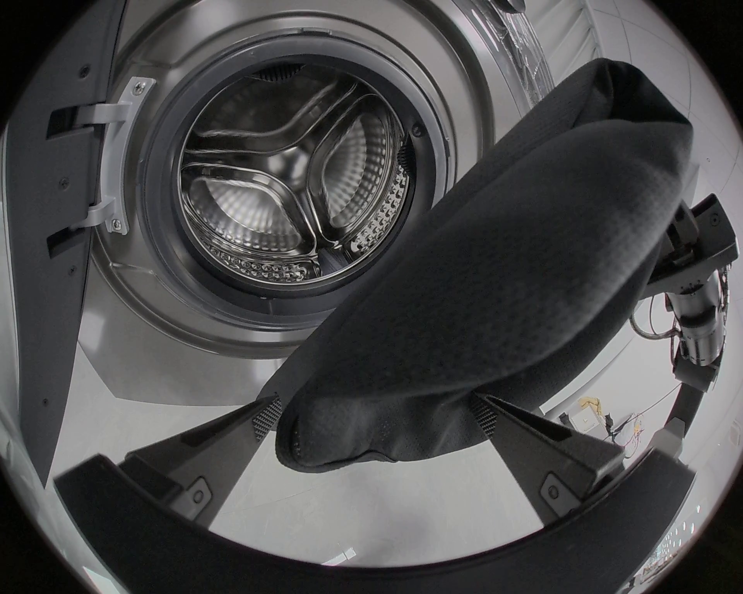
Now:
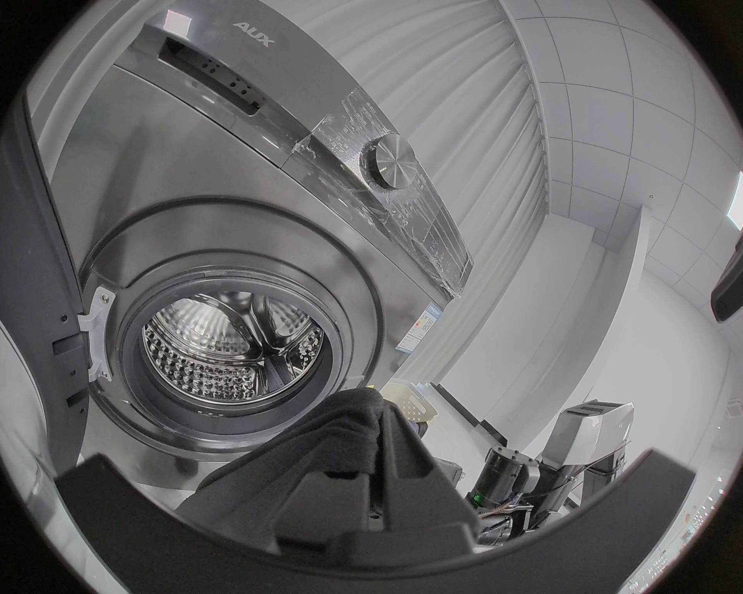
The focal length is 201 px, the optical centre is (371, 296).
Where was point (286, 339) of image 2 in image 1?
[343, 230]
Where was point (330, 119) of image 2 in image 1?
out of view
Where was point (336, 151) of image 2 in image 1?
out of view
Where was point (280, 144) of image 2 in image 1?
out of view
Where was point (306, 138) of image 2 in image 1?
out of view
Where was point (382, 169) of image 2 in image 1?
out of view
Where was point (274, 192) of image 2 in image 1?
out of view
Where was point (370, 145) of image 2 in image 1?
out of view
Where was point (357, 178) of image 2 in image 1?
out of view
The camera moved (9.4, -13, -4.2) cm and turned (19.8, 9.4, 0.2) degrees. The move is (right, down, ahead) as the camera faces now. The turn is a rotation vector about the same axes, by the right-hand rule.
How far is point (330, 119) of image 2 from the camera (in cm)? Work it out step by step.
Same point in image 1: out of view, so can't triangulate
Estimated depth ~ 14.1 cm
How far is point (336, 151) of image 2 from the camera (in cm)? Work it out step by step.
Same point in image 1: out of view, so can't triangulate
Estimated depth ~ 15.6 cm
